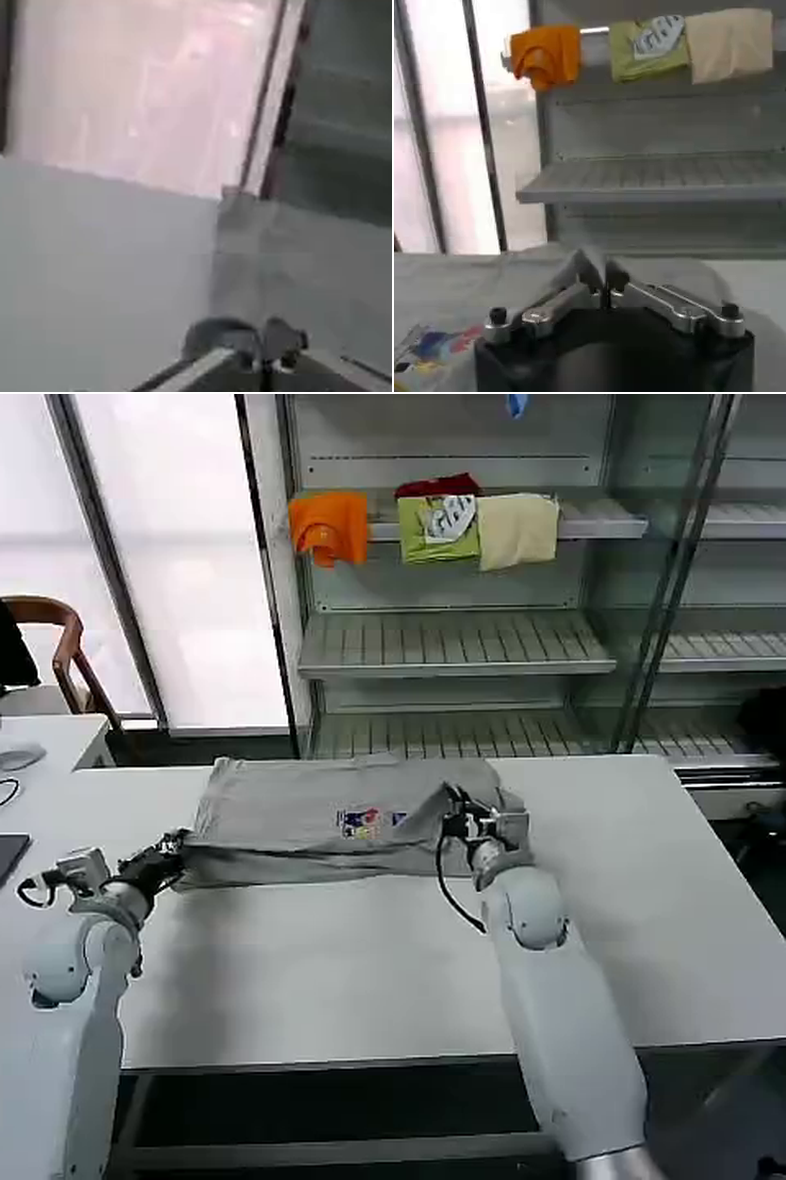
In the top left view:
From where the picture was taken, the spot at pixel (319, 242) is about 44.0 cm away.
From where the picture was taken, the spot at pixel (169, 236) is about 40.8 cm away.
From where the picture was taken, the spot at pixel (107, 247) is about 37.9 cm away.
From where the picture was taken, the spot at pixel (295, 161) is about 136.3 cm away.
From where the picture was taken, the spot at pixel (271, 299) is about 35.8 cm away.
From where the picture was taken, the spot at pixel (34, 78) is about 165.8 cm away.
